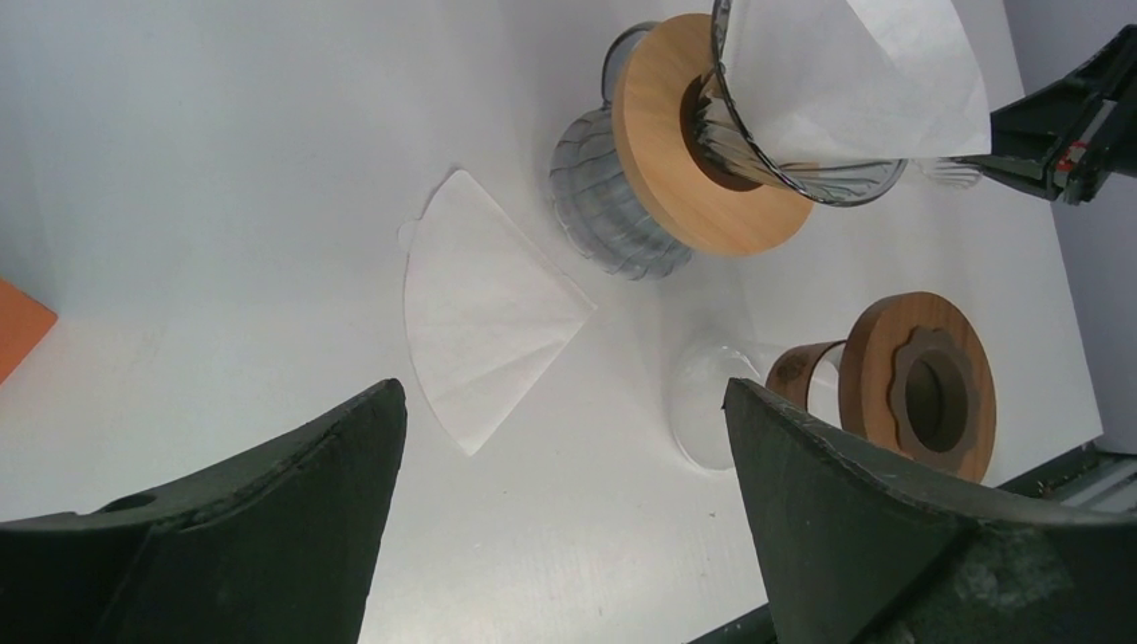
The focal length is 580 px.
The white paper filter near (495, 307) is approximately 9.9 cm in width.
Looking through the camera, the orange block near (26, 315) is about 21.7 cm away.
The camera depth at the white paper filter near (495, 307) is 32.8 cm.
